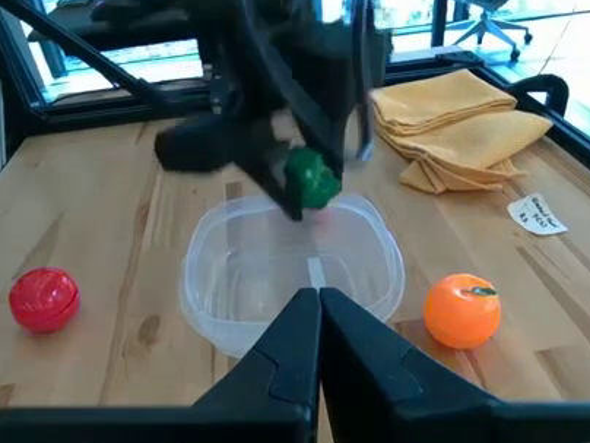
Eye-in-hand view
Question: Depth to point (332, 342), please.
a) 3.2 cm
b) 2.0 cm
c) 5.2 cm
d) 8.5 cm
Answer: d

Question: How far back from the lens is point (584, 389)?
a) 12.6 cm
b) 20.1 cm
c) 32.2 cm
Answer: c

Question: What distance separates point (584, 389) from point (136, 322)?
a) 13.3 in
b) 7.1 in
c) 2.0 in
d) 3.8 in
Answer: a

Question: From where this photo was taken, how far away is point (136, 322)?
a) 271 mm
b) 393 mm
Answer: b

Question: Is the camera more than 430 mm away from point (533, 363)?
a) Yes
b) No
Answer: b

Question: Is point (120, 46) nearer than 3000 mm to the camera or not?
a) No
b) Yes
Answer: b

